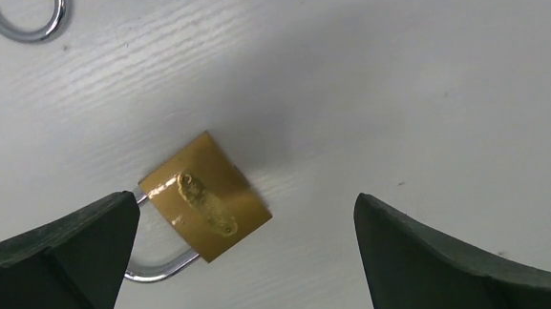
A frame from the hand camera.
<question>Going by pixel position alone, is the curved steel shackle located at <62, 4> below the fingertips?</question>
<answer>no</answer>
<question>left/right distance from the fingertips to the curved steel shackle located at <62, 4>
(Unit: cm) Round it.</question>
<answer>left: 10</answer>
